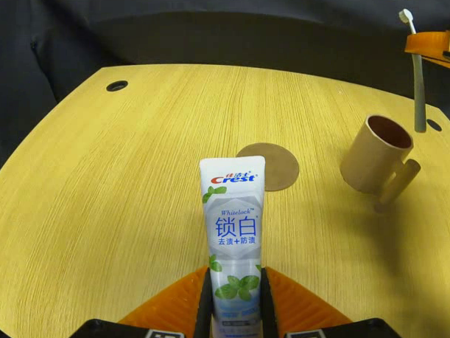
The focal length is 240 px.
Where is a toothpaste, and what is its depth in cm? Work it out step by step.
Location: (234, 232)
Endpoints: (208, 263), (261, 263)
Apparent span = 261 - 208 = 53 px
Physical span ≈ 2.9 cm
Distance from the camera = focal length · physical span / apparent span = 240 · 2.9 / 53 = 13.1 cm
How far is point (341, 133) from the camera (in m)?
0.409
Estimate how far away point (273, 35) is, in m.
0.473
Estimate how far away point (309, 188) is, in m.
0.319
